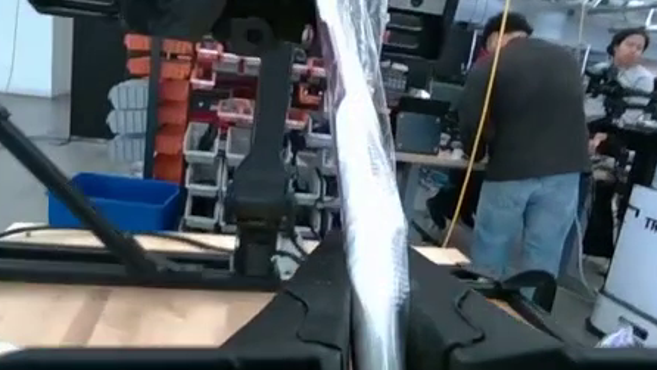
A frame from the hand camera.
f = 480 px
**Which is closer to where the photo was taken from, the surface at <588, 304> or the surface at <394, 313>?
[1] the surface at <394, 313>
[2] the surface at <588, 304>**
[1]

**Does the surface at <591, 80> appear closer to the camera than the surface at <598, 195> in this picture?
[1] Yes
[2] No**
[1]

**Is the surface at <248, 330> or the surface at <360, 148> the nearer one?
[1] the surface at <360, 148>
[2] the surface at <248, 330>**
[2]

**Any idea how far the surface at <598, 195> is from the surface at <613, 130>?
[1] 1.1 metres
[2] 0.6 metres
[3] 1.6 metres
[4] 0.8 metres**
[2]

